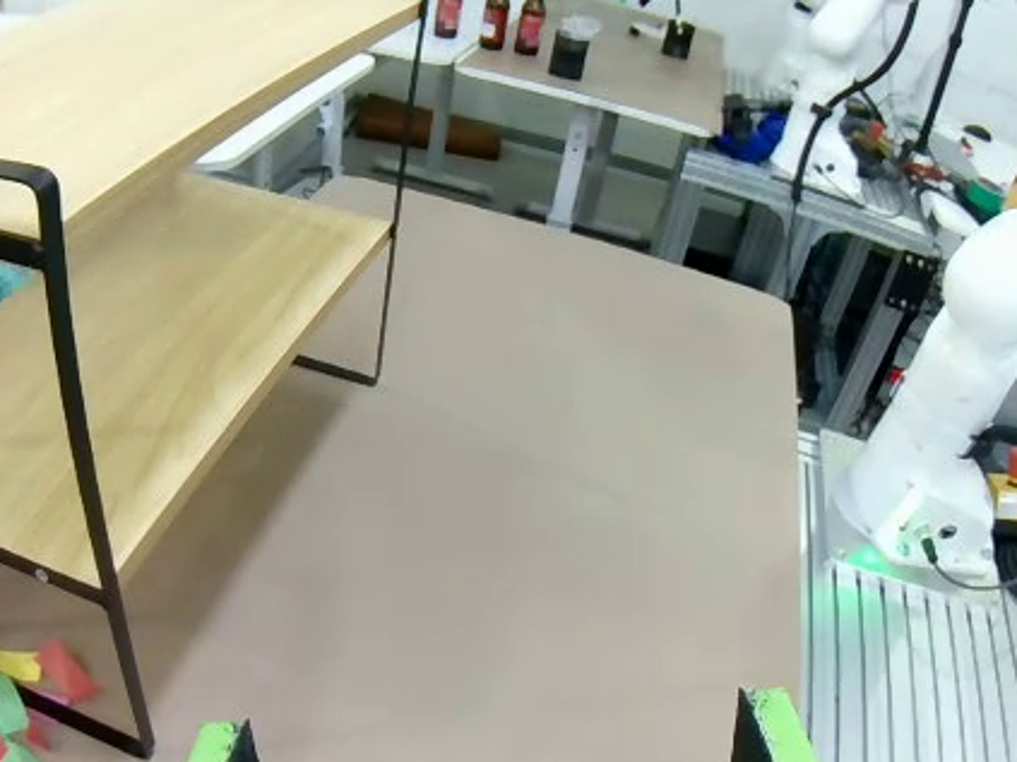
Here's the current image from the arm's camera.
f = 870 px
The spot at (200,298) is 161 mm above the tabletop.
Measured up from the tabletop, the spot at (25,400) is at 161 mm.
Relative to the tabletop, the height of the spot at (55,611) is 0 mm.
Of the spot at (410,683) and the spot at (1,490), the spot at (1,490) is higher.
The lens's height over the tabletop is 476 mm.
